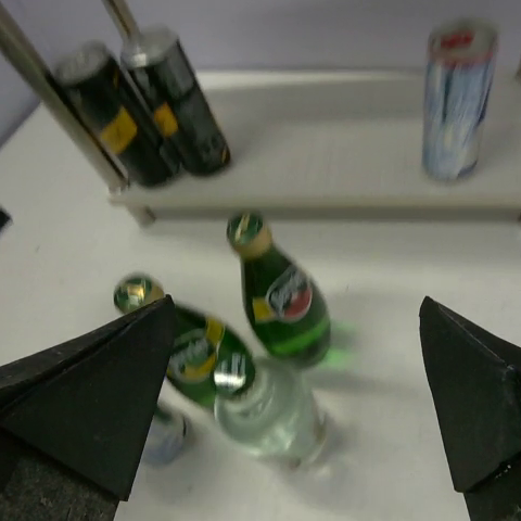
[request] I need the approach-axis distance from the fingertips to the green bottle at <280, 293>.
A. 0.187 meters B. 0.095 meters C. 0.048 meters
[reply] B
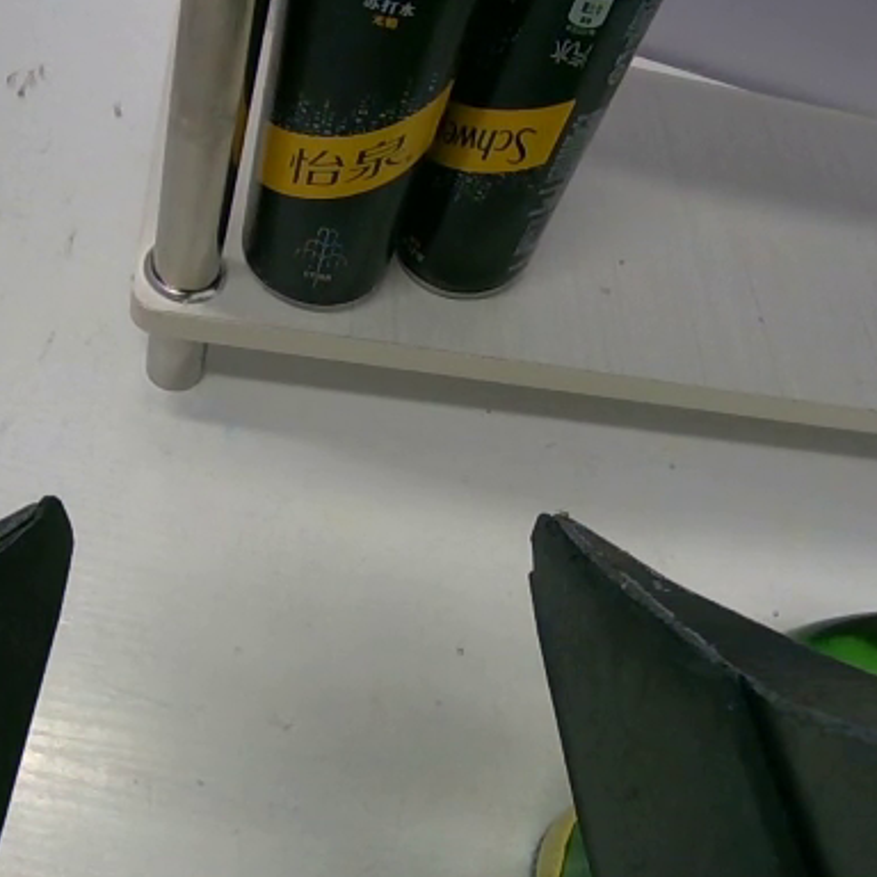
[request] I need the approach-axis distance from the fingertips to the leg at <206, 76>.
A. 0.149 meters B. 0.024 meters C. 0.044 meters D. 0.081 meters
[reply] A
